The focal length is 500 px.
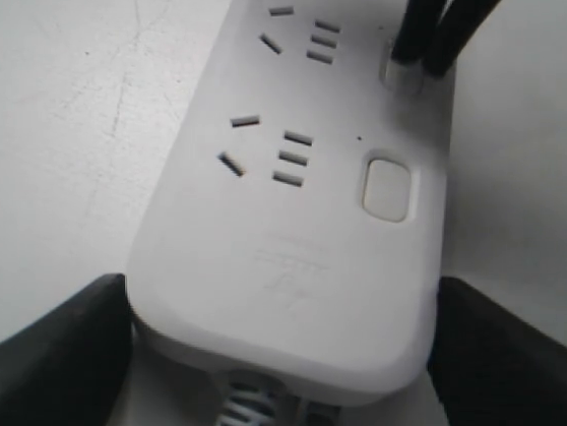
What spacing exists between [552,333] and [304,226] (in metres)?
0.083

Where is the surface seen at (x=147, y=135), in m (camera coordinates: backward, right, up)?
(-0.147, -0.040, 0.023)

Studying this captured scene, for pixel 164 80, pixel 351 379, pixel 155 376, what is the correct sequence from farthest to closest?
pixel 164 80 > pixel 155 376 > pixel 351 379

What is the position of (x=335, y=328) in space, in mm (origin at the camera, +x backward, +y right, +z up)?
(-98, 10, -22)

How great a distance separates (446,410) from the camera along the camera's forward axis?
9.2cm

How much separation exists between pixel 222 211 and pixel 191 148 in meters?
0.017

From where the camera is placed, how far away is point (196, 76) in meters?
0.158

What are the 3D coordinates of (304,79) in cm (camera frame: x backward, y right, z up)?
(-12.1, 0.5, 3.2)

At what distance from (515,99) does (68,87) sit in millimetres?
146

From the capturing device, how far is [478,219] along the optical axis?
0.151 meters

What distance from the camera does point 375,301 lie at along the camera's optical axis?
10.1cm

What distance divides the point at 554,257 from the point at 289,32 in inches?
3.97

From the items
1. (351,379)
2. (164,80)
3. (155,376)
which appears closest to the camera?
(351,379)

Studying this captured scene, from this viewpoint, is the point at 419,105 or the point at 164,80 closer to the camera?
the point at 419,105

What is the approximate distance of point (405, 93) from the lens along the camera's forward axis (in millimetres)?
124

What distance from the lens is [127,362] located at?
94 mm

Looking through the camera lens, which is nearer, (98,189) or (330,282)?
(330,282)

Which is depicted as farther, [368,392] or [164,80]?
[164,80]

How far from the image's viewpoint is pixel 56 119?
14.5cm

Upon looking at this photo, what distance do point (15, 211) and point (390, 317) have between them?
3.91 inches

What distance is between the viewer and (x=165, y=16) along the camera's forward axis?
16.7 centimetres

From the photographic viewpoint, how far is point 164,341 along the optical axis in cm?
9.6

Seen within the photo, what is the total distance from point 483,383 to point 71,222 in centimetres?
10.6
